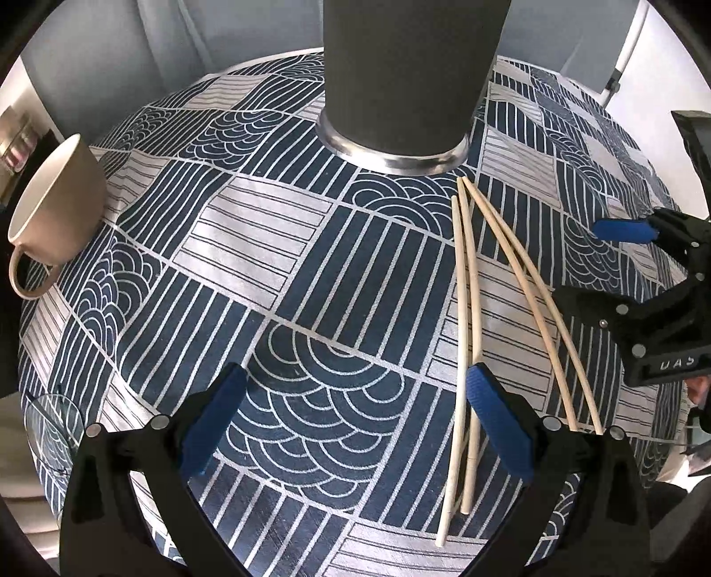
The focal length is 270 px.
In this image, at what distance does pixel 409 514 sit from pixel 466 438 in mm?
45

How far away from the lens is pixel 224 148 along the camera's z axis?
0.171m

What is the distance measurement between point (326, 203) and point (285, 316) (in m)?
0.069

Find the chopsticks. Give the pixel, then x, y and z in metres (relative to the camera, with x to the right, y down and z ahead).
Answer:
(467,284), at (0.059, -0.003, 0.135)

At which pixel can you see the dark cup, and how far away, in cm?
[409,80], 10.6 cm

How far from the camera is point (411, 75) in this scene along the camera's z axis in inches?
4.07

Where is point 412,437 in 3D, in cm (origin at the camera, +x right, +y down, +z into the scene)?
(2.5, 6.5, 10.6)

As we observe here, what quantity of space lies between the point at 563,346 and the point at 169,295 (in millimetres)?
226

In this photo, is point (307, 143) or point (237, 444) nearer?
point (237, 444)

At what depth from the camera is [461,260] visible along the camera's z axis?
138 millimetres

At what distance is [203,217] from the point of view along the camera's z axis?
5.72 inches

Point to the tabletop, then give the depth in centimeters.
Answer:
(310, 275), 13.4 centimeters

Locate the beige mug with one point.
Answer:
(53,208)

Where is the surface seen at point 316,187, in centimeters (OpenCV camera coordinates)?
(-2.3, -6.2, 15.6)

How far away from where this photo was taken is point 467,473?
0.098 meters

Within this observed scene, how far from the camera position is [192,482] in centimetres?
9.0

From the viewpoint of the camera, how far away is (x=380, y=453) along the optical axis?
10.3 centimetres

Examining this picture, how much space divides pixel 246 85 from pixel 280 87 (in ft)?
0.150

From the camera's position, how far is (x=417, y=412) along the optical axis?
111 millimetres

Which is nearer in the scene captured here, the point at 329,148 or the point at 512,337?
the point at 512,337
